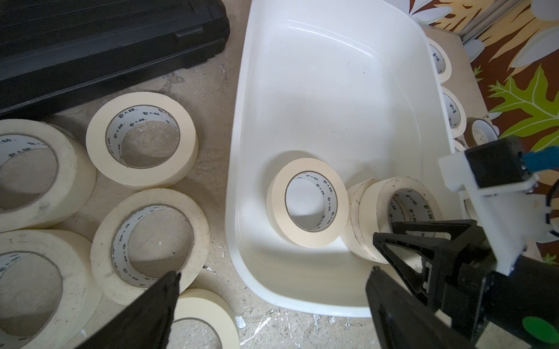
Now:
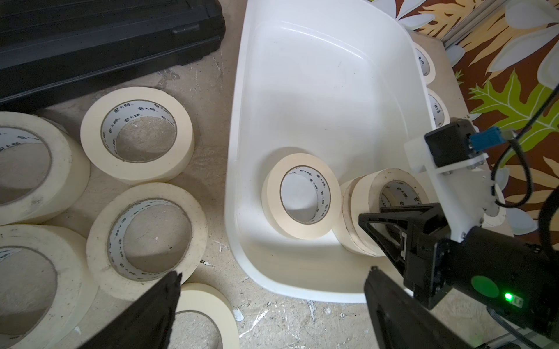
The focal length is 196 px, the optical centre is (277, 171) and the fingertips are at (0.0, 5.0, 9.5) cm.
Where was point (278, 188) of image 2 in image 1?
[283, 193]
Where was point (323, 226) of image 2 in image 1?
[330, 233]
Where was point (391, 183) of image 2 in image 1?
[400, 191]
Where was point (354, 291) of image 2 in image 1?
[360, 305]
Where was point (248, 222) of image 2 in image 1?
[251, 228]
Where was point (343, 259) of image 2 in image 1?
[353, 267]
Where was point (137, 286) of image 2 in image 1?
[139, 292]
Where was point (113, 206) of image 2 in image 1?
[116, 211]
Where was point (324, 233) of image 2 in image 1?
[331, 240]
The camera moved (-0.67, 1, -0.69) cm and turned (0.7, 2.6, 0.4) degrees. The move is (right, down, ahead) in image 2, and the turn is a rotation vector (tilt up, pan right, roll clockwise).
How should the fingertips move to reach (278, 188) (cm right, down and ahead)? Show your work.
In image 1: (283, 193)
Lens distortion: small
Corrected for the turn = (283, 193) rotated by (-0.7, -2.6, -0.4) degrees = (274, 195)
Parallax in y = 195 − 188 = 7 px, too small to triangulate
Depth ≈ 27.0 cm
Right of the camera = (x − centre x) × depth / focal length = (278 − 277) × 27.0 / 196 = 0.1 cm
Down from the camera = (y − centre y) × depth / focal length = (188 − 171) × 27.0 / 196 = 2.3 cm
From the fingertips = (right, down, depth) − fingertips = (0.1, 2.3, 27.0) − (0.0, 5.0, 9.5) = (0.1, -2.7, 17.5) cm
Would closing now pinch that exact spot? no
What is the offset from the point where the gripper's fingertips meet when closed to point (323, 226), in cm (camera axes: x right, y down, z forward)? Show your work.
In image 1: (330, 233)
Lens distortion: small
Corrected for the turn = (330, 233) rotated by (-0.7, -2.6, -0.4) degrees = (321, 235)
Parallax in y = 235 − 226 = 9 px, too small to triangulate
Depth ≈ 27.5 cm
Right of the camera ≈ 6.4 cm
Down from the camera ≈ 7.2 cm
From the fingertips = (right, down, depth) − fingertips = (6.4, 7.2, 27.5) − (0.0, 5.0, 9.5) = (6.4, 2.2, 18.0) cm
Would closing now pinch that exact spot? no
